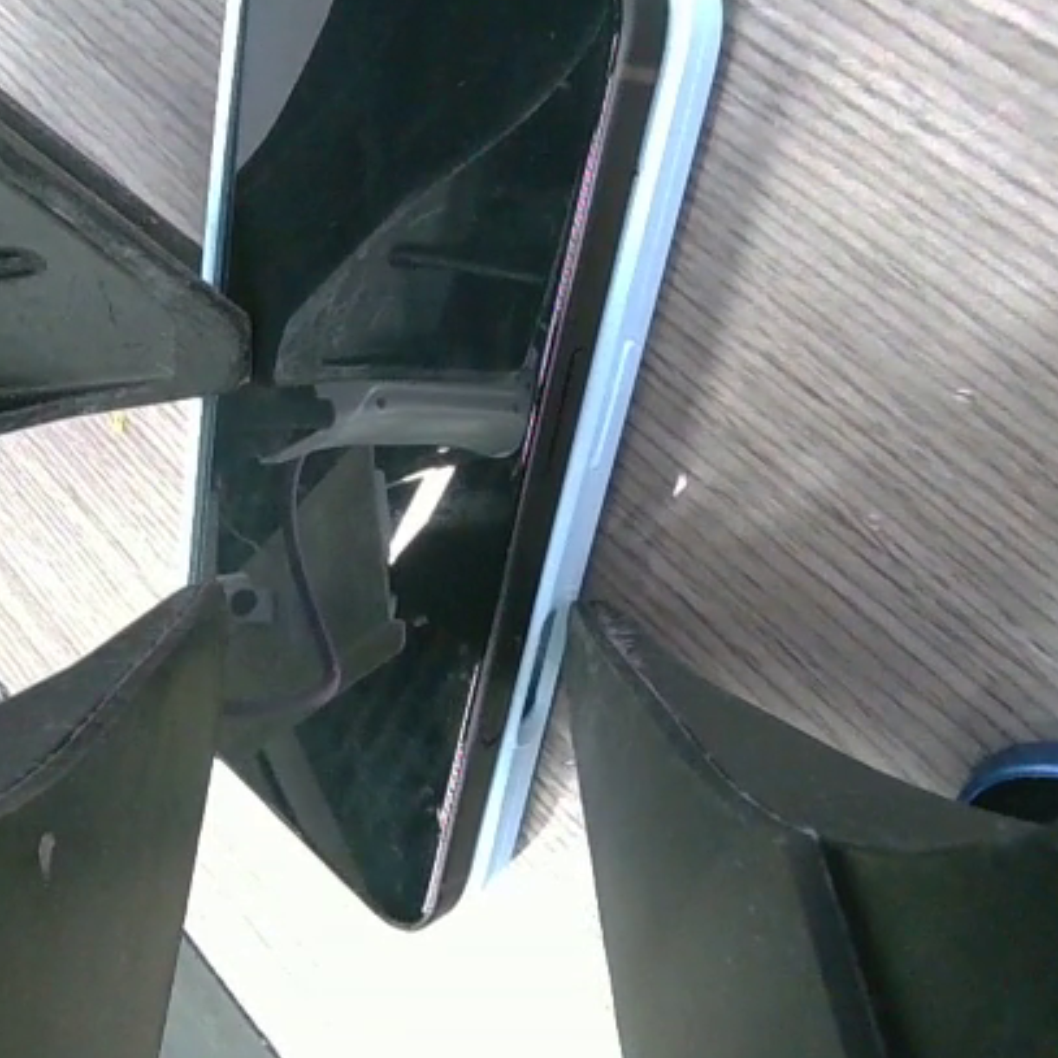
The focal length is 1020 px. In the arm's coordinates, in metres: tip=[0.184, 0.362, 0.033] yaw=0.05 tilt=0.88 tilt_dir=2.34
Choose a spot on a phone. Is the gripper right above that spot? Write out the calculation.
Phone: at (466, 68)
Spot straight below the gripper: (404, 614)
Gap right in the image ≈ 0.011 m
Gap up in the image ≈ 0.075 m
Image right, in the arm's axes = (cos(yaw), sin(yaw)) = (cos(0.05), sin(0.05)) = (0.999, 0.050)
Image up, in the arm's axes = (-sin(yaw), cos(yaw)) = (-0.050, 0.999)
Move = gap right × image right + gap up × image up = 0.011 × (0.999, 0.050) + 0.075 × (-0.050, 0.999) = (0.007, 0.075) m
Goal = tip + move = (0.184, 0.362) + (0.007, 0.075) = (0.191, 0.437) m
Length of the move = √(0.007² + 0.075²) = 0.075 m
Lined up (within 0.02 m)? 0.075 ≥ 0.02, so no
